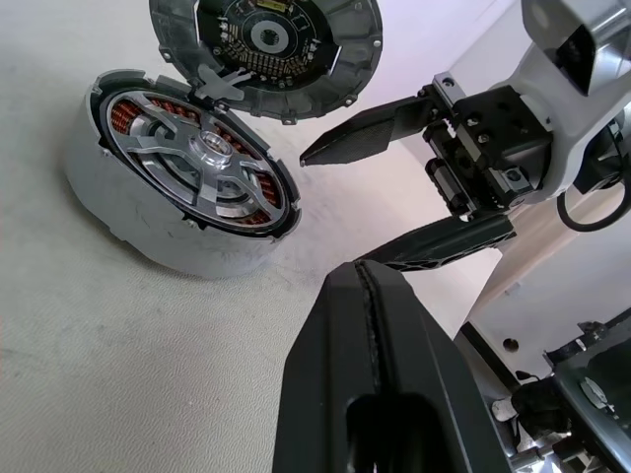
[request] 7 centimeters: is the spot at pixel column 133, row 202 farther than that from the camera? Reply YES or NO.
[reply] YES
[request] Measure the straight-line distance from the spot at pixel column 133, row 202 to the spot at pixel column 591, row 188. Answer in cm.
[reply] 20.2 centimeters
[request] Do you think the spot at pixel column 236, row 233 or the spot at pixel column 591, row 188 is closer to the camera?
[reply] The spot at pixel column 236, row 233
[request] Depth of the spot at pixel column 41, row 223 from the viewer (cm)?
[reply] 13.2 centimeters
[request] Please identify which of the spot at pixel column 304, row 37 and the spot at pixel column 21, row 454 is nearest the camera.
[reply] The spot at pixel column 21, row 454
[request] the camera and the spot at pixel column 202, row 410 less than 30 centimeters apart? Reply YES or NO.
[reply] YES
